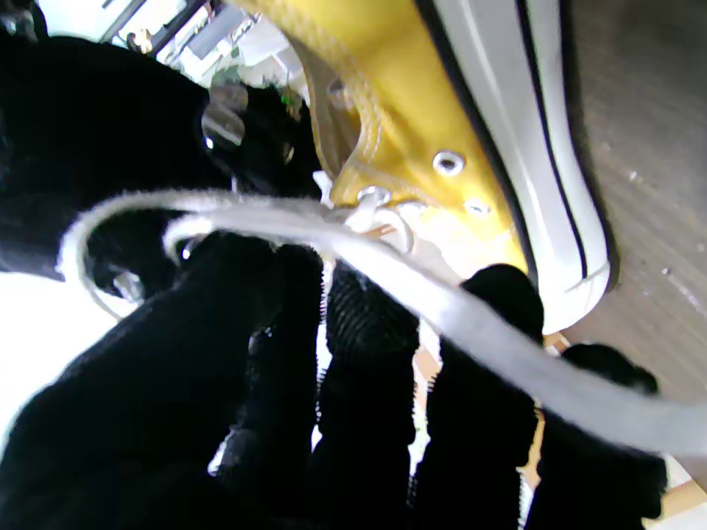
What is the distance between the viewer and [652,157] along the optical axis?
10.0 centimetres

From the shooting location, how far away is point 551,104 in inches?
4.43

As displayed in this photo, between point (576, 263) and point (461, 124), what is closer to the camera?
point (461, 124)

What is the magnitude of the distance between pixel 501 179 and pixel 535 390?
0.063 m

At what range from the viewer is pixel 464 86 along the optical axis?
0.096m

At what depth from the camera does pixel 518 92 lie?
10.3 centimetres

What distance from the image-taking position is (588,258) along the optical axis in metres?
0.153

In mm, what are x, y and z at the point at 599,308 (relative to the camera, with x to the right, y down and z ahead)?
(135, 24, 215)

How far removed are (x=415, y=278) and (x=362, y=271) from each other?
0.044 ft

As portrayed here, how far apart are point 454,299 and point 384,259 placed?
0.019 metres

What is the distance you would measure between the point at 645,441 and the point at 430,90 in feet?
0.298

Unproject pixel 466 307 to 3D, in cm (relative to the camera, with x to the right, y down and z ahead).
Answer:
(2.5, 1.0, 8.9)

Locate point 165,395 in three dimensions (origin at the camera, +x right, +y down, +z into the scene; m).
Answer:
(-0.029, 0.020, 0.062)

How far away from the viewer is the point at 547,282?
0.511 ft

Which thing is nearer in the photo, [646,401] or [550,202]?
[646,401]

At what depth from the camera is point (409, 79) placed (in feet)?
0.308

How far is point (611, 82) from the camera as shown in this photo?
0.096 meters

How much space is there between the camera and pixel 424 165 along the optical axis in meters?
0.116

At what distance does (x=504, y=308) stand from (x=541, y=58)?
2.51 inches

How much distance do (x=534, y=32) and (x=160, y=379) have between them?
107mm

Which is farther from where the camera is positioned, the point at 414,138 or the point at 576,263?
the point at 576,263
